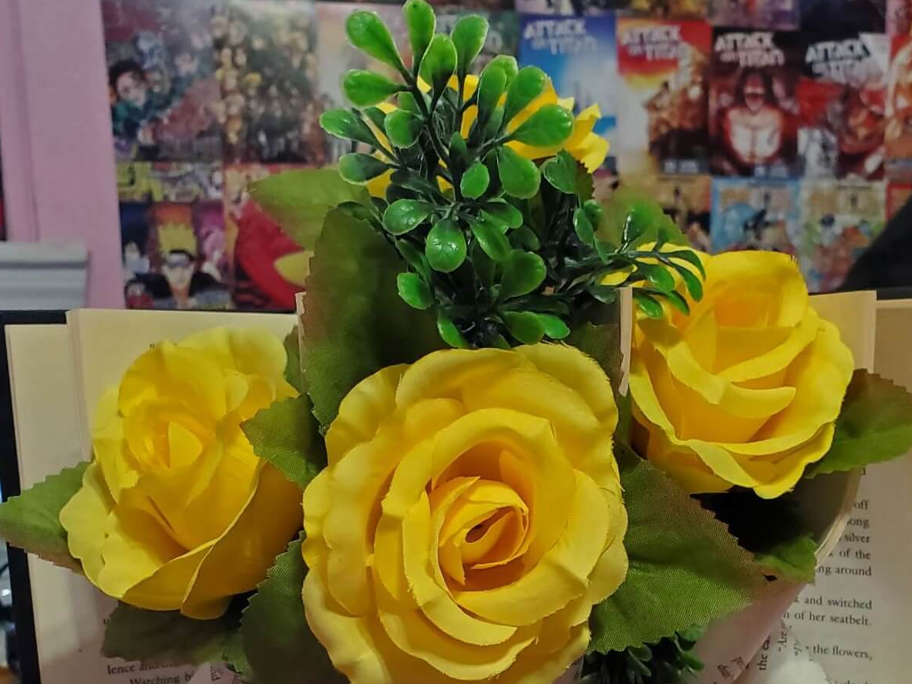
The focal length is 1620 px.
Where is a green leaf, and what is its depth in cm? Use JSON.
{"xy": [355, 313], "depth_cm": 47.1}
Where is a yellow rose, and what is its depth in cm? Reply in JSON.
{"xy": [466, 529], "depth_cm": 44.3}
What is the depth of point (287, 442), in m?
0.47
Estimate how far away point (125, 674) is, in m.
0.56
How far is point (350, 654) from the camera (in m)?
0.44
